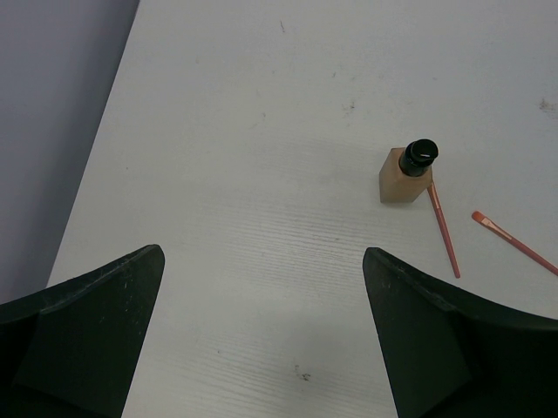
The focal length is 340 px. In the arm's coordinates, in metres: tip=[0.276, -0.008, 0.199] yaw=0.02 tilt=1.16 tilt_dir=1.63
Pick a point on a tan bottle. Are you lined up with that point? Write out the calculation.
Tan bottle: pixel (408, 174)
Going straight down, the gripper lands at: (289, 283)
Offset right in the image ≈ 0.098 m
Offset up in the image ≈ 0.078 m
Image right, in the arm's axes = (cos(yaw), sin(yaw)) = (cos(0.02), sin(0.02)) = (1.000, 0.020)
Image up, in the arm's axes = (-sin(yaw), cos(yaw)) = (-0.020, 1.000)
Move = offset right × image right + offset up × image up = 0.098 × (1.000, 0.020) + 0.078 × (-0.020, 1.000) = (0.096, 0.080) m
New position = tip + move = (0.276, -0.008) + (0.096, 0.080) = (0.372, 0.072) m
Length of the move = √(0.096² + 0.080²) = 0.125 m
Lined up (within 0.02 m)? 0.125 ≥ 0.02, so no
